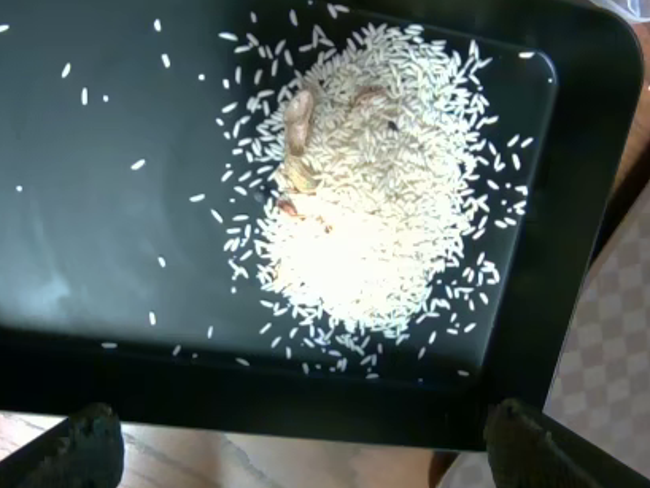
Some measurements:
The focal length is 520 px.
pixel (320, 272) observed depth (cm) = 23.8
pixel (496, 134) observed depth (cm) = 23.8
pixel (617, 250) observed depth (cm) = 26.3
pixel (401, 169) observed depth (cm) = 23.2
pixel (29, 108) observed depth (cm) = 20.2
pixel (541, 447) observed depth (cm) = 7.8
